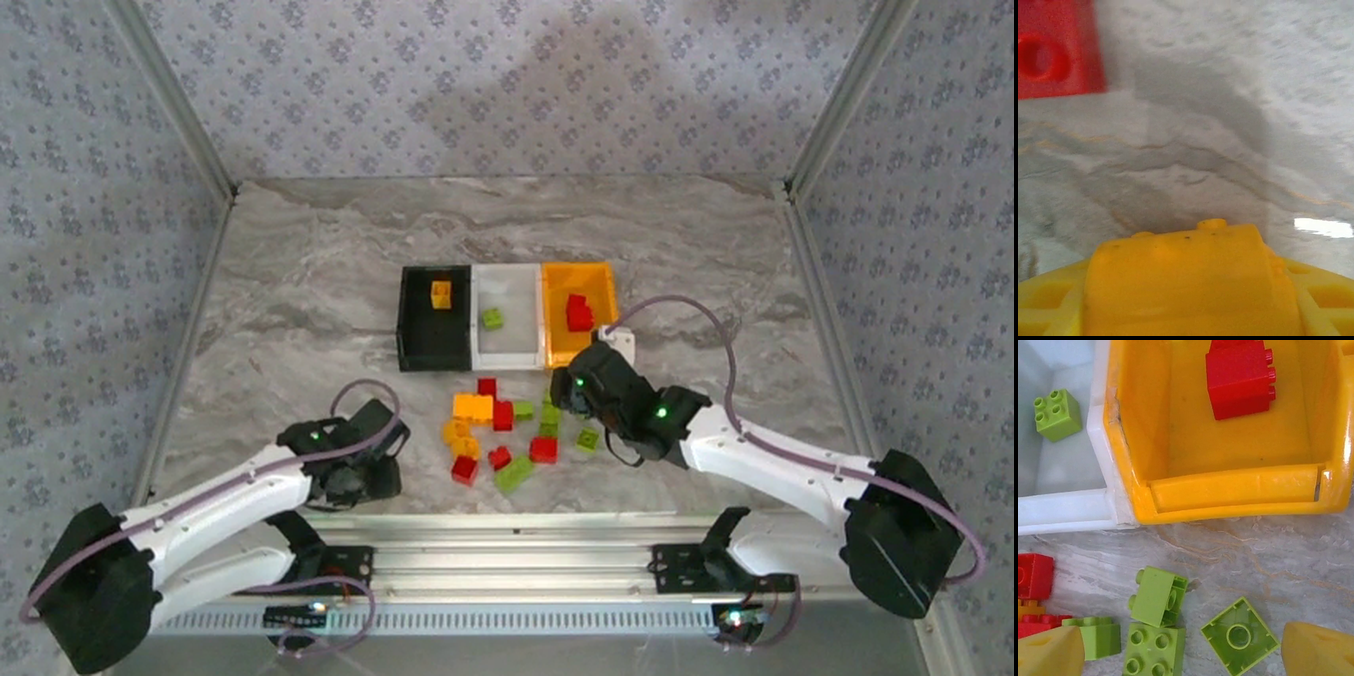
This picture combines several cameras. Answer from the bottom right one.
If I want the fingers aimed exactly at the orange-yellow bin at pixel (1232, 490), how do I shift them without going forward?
2.9 cm to the right, 1.8 cm up.

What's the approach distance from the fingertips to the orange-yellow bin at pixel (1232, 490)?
Approx. 8.9 cm.

